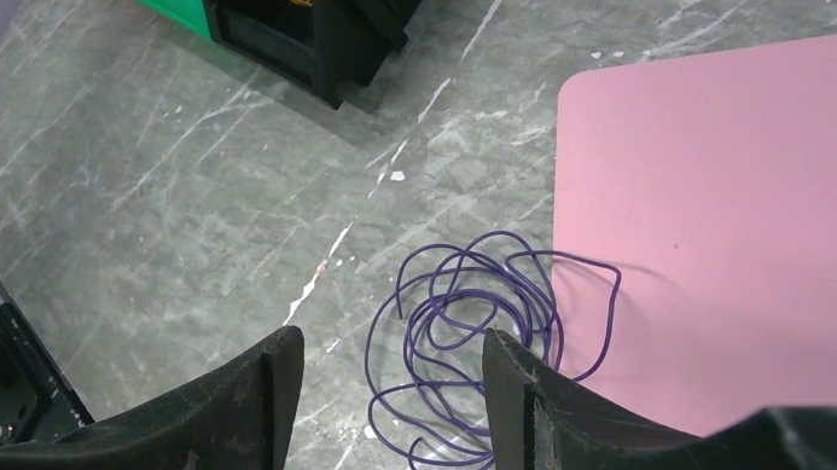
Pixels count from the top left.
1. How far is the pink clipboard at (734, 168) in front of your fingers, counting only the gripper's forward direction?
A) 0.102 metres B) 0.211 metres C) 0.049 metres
A) 0.102 metres
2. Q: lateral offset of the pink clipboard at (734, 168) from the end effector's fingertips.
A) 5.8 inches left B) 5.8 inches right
B) 5.8 inches right
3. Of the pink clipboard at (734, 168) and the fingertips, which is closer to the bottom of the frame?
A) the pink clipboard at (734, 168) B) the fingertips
B) the fingertips
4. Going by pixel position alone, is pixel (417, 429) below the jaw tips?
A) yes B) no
A) yes
